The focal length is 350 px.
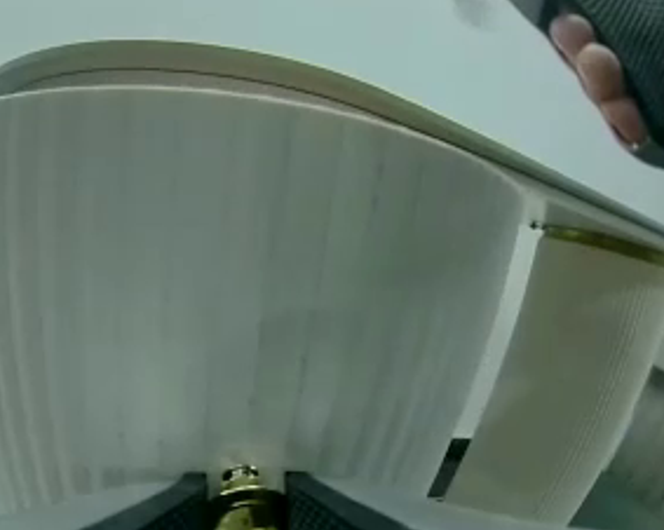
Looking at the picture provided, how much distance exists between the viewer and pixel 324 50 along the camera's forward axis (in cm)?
77.9

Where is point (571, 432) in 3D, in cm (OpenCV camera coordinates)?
(43.0, 27.6, 54.3)

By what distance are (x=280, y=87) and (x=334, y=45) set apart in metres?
0.711

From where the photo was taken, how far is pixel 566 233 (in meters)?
0.581

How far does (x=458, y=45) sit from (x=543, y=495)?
1005 millimetres

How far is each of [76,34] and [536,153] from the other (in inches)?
48.03

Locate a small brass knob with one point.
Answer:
[240, 510]

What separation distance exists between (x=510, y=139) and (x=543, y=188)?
0.671 meters

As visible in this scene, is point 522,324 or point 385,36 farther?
point 385,36

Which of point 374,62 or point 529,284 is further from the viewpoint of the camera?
point 374,62

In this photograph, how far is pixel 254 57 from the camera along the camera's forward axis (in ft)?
0.613

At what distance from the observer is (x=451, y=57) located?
84.1 centimetres

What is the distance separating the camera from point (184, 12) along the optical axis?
27.50 inches

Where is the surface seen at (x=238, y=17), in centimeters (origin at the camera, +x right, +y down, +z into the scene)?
(-19.2, -58.3, 72.6)

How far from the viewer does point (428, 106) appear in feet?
2.793

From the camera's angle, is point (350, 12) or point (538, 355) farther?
point (350, 12)

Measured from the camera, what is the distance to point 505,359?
2.167 ft

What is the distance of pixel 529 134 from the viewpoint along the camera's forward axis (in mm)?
920
